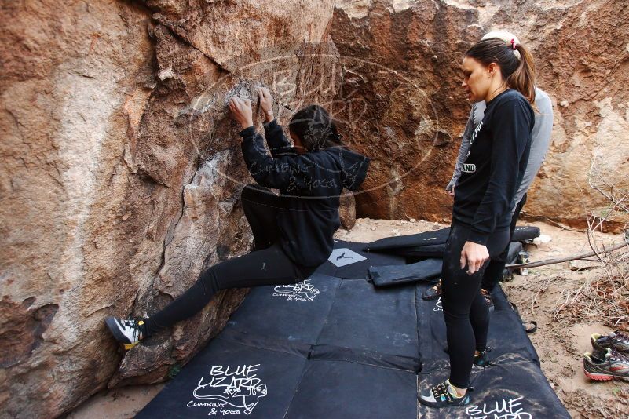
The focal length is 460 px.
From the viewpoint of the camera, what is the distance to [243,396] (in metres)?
2.22

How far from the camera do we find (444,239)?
374cm

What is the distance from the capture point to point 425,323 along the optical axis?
2.79m

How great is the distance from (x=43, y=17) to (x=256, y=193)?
1.27 m

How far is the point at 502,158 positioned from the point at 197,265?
165 cm

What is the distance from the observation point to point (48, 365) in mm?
1971

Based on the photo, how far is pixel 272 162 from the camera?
2102 mm

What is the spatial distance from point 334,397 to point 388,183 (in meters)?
2.80

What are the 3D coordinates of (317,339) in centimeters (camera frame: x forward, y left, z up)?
(265, -2, -75)

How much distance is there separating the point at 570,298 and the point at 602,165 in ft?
5.55

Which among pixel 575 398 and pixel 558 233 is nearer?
pixel 575 398

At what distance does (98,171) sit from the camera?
1.93 m

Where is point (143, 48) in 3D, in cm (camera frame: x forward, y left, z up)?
(199, 74, 70)

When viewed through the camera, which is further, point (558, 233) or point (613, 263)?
point (558, 233)

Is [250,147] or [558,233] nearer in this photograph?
[250,147]

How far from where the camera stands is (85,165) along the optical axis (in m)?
1.86

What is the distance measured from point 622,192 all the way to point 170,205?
344 centimetres

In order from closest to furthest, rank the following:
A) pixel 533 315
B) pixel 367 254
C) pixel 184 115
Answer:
1. pixel 184 115
2. pixel 533 315
3. pixel 367 254

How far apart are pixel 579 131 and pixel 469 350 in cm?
295

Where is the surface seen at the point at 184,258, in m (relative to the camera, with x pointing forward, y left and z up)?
(2.44, 0.69, -0.26)

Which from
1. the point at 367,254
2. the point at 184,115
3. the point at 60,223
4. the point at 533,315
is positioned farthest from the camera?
the point at 367,254

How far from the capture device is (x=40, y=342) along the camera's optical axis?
6.26ft

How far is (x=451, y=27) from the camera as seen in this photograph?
400cm
